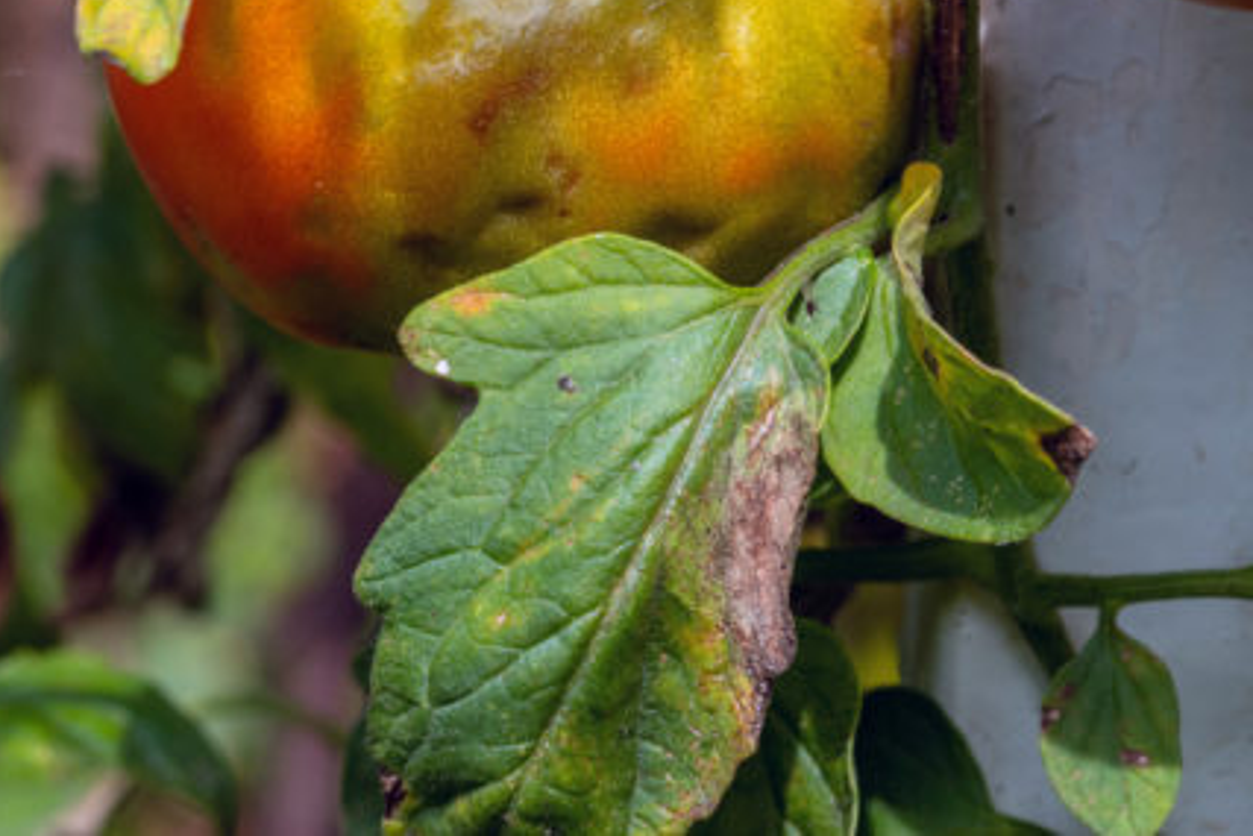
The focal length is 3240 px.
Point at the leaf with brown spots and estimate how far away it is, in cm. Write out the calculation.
Position in the image: (940, 412)
Edge pixels: (872, 265), (1005, 541)
Apparent size = √((1005 - 872)² + (541 - 265)²) = 306 px
Physical size ≈ 3.3 cm
Depth = focal length × physical size / apparent size = 3240 × 3.3 / 306 = 34.9 cm
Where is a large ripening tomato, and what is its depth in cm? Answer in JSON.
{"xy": [523, 13], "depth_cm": 36.4}
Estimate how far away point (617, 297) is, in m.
0.362
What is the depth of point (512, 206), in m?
0.370
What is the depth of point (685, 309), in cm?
36.5
